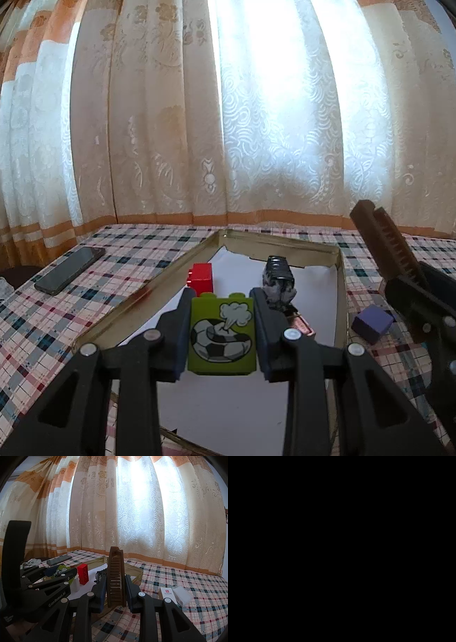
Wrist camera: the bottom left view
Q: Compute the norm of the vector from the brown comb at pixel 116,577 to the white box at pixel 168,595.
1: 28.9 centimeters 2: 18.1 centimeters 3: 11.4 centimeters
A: 2
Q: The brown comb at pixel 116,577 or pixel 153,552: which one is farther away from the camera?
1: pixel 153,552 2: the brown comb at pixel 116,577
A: 1
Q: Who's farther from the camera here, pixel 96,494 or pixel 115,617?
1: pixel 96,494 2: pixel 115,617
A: 1
